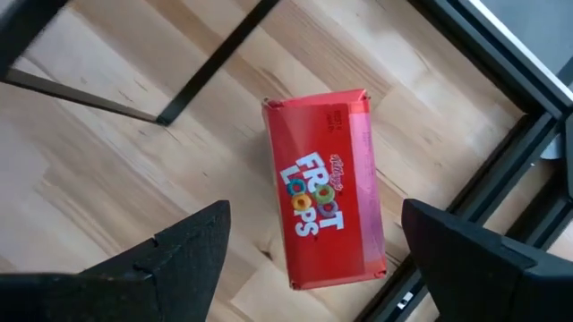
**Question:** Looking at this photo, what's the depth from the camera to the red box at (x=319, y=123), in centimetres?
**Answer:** 10.1 cm

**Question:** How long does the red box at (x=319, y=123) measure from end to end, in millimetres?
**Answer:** 69 mm

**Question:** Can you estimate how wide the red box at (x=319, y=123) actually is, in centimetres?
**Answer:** 3.6 cm

